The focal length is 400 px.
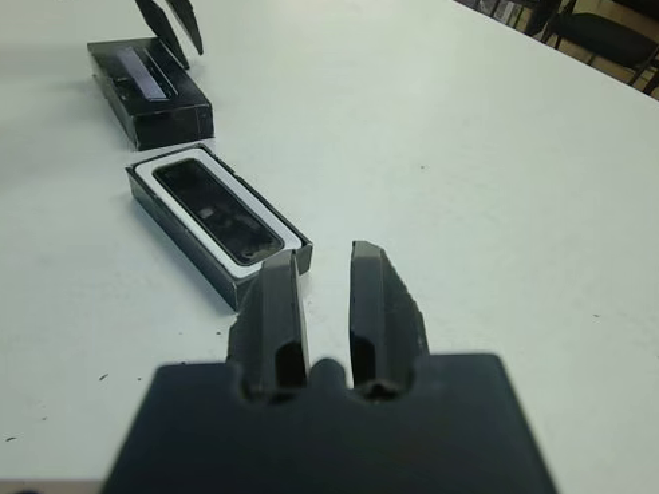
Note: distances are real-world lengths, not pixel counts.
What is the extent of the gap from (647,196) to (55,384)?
0.440 metres

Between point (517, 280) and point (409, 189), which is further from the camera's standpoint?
point (409, 189)

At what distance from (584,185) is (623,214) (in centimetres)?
3.9

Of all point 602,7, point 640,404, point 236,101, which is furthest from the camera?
point 602,7

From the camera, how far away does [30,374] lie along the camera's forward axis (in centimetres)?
16.2

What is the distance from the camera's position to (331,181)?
0.284 metres

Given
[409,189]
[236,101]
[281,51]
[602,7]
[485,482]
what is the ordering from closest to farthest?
1. [485,482]
2. [409,189]
3. [236,101]
4. [281,51]
5. [602,7]

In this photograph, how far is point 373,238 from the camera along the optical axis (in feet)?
0.822

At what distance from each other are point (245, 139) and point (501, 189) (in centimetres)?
19.9

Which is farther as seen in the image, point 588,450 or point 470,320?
point 470,320

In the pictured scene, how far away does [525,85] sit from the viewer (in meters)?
0.466

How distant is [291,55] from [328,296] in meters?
0.302

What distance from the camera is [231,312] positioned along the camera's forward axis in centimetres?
19.7

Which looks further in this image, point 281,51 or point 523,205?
point 281,51

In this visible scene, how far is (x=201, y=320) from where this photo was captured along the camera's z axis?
0.191m

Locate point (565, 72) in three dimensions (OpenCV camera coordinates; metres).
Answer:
(0.305, -0.224, 0.519)

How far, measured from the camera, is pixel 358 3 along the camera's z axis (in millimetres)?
569

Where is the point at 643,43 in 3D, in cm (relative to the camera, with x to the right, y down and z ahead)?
(165.0, -107.0, 208.9)

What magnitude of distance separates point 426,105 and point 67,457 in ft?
1.240

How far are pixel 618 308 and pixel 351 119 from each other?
242 mm

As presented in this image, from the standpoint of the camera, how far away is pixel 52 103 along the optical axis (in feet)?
0.966

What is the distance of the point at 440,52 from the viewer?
0.491 meters

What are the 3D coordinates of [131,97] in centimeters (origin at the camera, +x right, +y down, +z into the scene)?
(-13.1, -9.9, 27.3)
